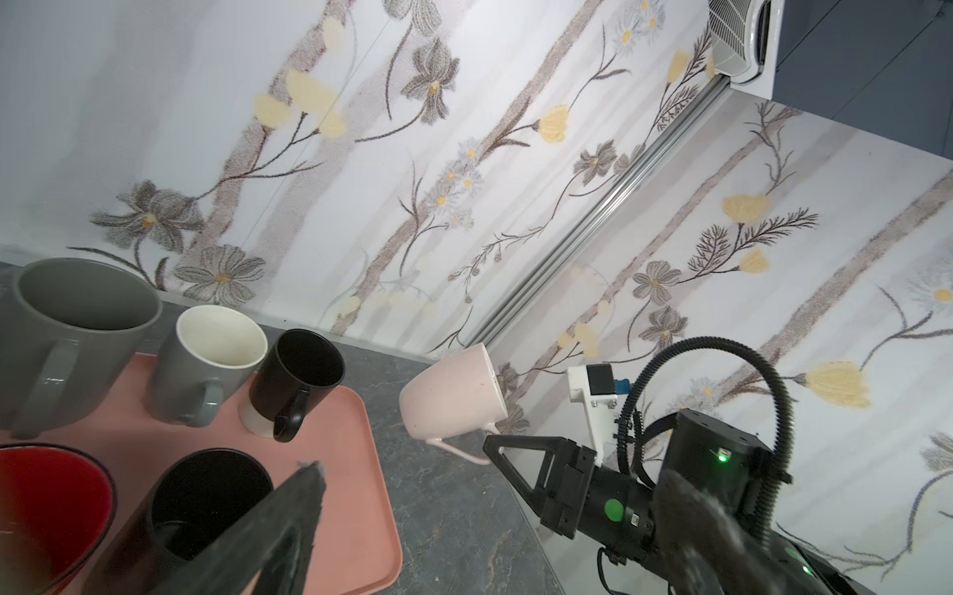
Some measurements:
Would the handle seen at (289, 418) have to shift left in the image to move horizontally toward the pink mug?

No

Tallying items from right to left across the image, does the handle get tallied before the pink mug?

No

